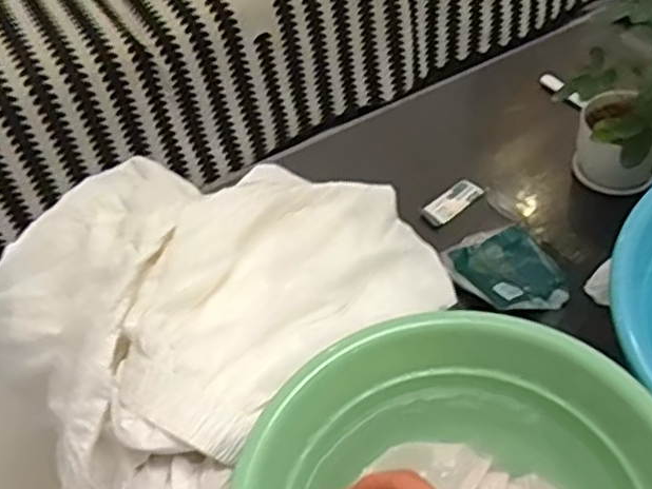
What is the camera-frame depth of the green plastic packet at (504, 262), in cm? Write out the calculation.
Edges: (446, 267), (560, 267)
Real size across the line of sight: about 12.7 cm
Size in the image = 560 - 446 = 114 px
Focal length: about 730 px
Depth = focal length * real size / size in the image = 730 * 12.7 / 114 = 81.3 cm
